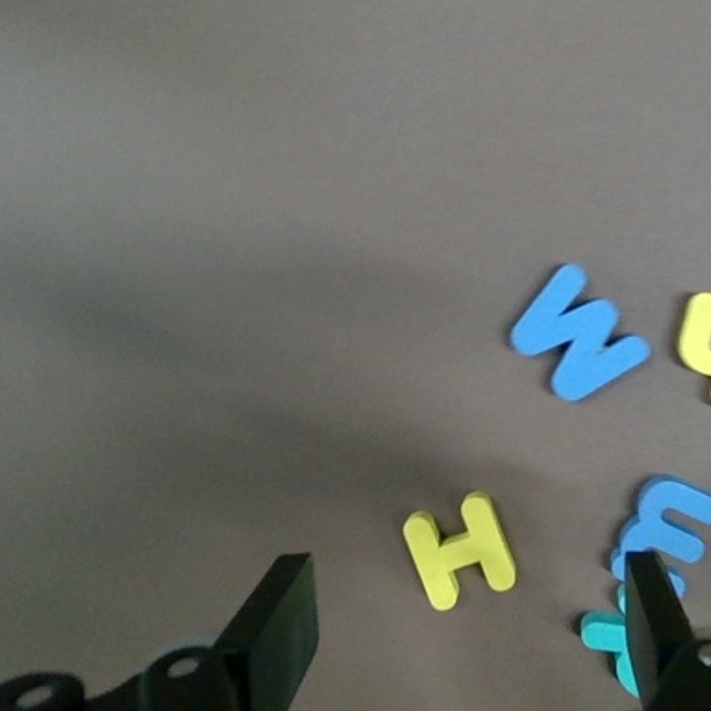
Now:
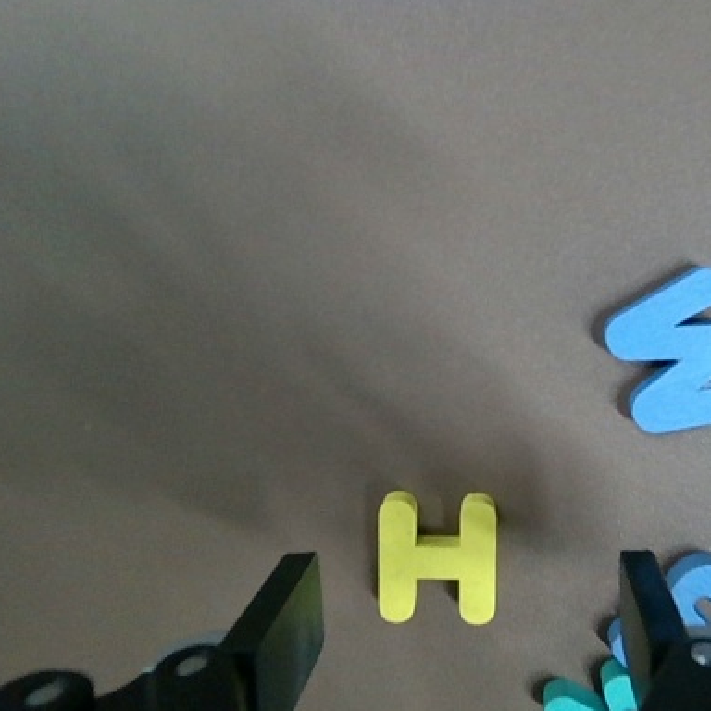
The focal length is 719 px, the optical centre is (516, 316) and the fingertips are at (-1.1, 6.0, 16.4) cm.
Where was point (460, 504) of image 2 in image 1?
[461, 505]
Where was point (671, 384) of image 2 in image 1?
[574, 359]
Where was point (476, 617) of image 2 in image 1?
[503, 585]
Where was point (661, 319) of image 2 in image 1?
[549, 314]
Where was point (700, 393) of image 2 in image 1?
[599, 357]
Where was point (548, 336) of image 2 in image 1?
[476, 357]
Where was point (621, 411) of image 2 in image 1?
[550, 392]
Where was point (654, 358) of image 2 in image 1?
[555, 344]
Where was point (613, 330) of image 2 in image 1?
[518, 336]
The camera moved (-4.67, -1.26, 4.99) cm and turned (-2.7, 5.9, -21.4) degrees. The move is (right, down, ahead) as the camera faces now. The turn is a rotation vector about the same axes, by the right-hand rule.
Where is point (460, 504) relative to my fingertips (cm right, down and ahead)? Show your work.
Same point in image 1: (461, 505)
Lens distortion: small
With the camera's turn undone = (461, 505) rotated by (2.7, -5.9, 21.4) degrees = (328, 426)
Shift in x = 328 − 460 = -132 px
Pixels from centre = 328 − 516 = -188 px
Depth = (focal length × move right − pixels from centre × move ahead) ÷ shift = (719 × (-4.67) − (-188) × 4.99) ÷ (-132) = (-3357.73 − (-938.12)) ÷ (-132) = -2419.61 ÷ (-132) = 18.3 cm
Right of the camera = (x − centre x) × depth ÷ focal length = (460 − 516) × 18.3 ÷ 719 = -1.4 cm
Down from the camera = (y − centre y) × depth ÷ focal length = (504 − 316) × 18.3 ÷ 719 = 4.8 cm
From the fingertips = (right, down, depth) − fingertips = (-1.4, 4.8, 18.3) − (-1.1, 6.0, 16.4) = (-0.3, -1.2, 1.9) cm
Is that point where the fingertips would close? no
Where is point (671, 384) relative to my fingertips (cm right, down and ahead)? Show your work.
Same point in image 1: (574, 359)
Lens distortion: small
With the camera's turn undone = (574, 359) rotated by (2.7, -5.9, 21.4) degrees = (488, 330)
Shift in x = 488 − 671 = -183 px
Pixels from centre = 488 − 516 = -28 px
Depth = (focal length × move right − pixels from centre × move ahead) ÷ shift = (719 × (-4.67) − (-28) × 4.99) ÷ (-183) = (-3357.73 − (-139.72)) ÷ (-183) = -3218.01 ÷ (-183) = 17.6 cm
Right of the camera = (x − centre x) × depth ÷ focal length = (671 − 516) × 17.6 ÷ 719 = 3.8 cm
Down from the camera = (y − centre y) × depth ÷ focal length = (384 − 316) × 17.6 ÷ 719 = 1.7 cm
From the fingertips = (right, down, depth) − fingertips = (3.8, 1.7, 17.6) − (-1.1, 6.0, 16.4) = (4.9, -4.3, 1.2) cm
Is that point where the fingertips would close? no
